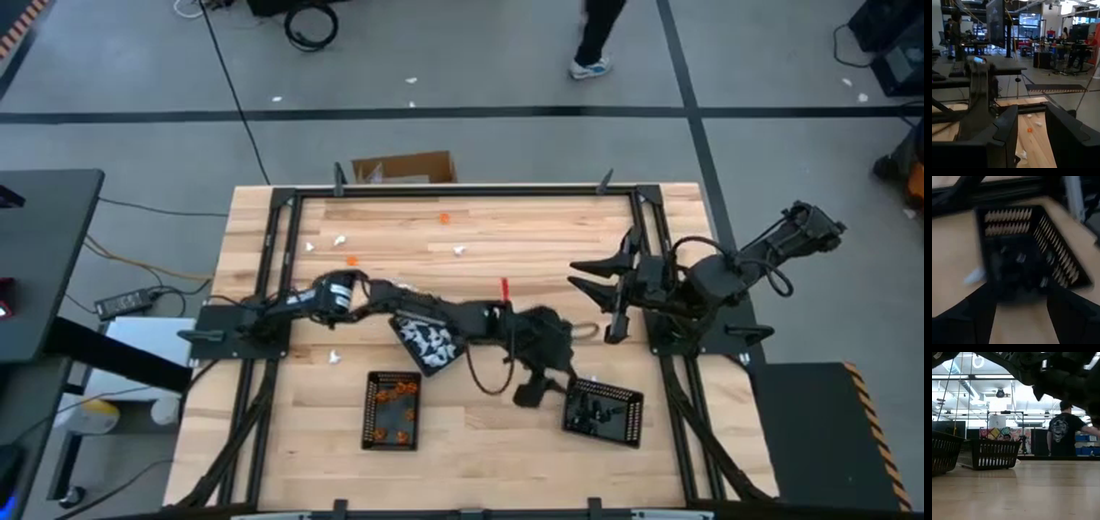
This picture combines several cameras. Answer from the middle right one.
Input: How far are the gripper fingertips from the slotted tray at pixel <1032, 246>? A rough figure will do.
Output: 14 cm
